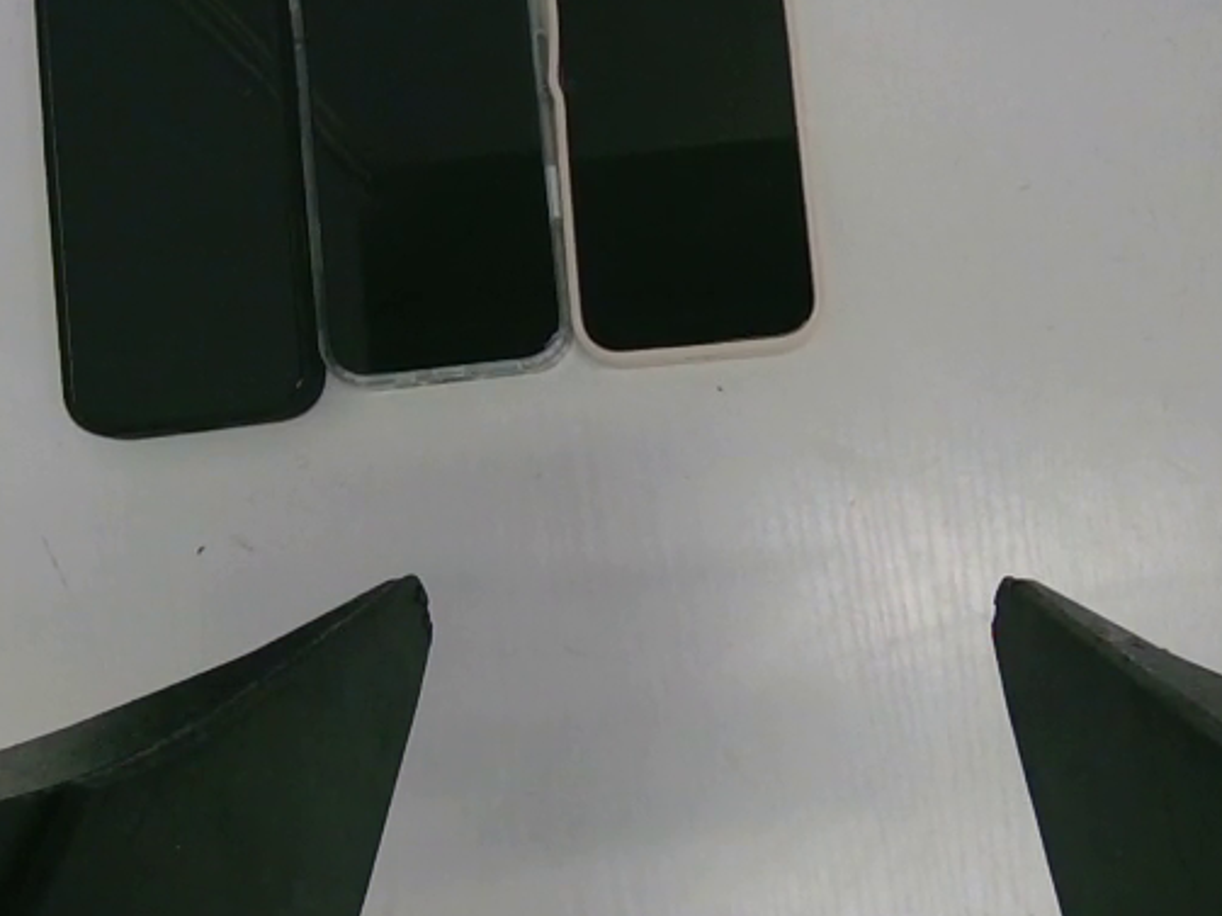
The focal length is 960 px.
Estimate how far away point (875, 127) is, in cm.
29.8
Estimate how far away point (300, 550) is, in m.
0.286
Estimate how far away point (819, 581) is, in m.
0.288
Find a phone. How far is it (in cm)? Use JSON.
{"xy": [166, 52], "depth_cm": 28.6}
